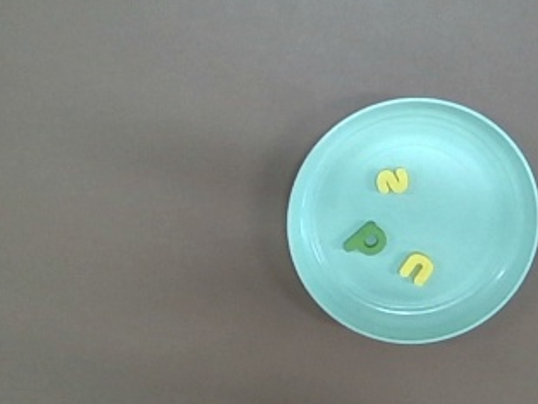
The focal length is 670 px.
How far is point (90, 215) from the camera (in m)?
0.545
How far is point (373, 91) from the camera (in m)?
0.519
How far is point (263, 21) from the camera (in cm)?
50.7
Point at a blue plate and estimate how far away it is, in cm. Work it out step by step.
Pixel: (413, 219)
Edges: (414, 98), (414, 342)
Size in the image = 342 - 98 = 244 px
True size: about 19.7 cm
Distance from the camera = focal length * true size / size in the image = 670 * 19.7 / 244 = 54.1 cm
